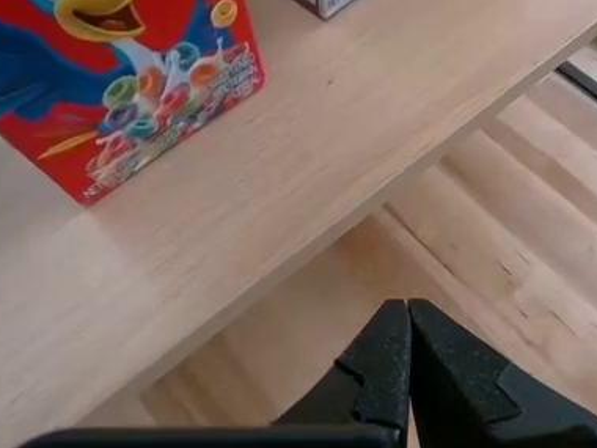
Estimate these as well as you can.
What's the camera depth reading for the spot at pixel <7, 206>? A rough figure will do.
7in
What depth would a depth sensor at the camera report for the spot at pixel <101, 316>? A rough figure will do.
6in
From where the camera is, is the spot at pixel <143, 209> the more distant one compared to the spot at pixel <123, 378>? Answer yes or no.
Yes
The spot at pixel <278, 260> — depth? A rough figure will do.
6in
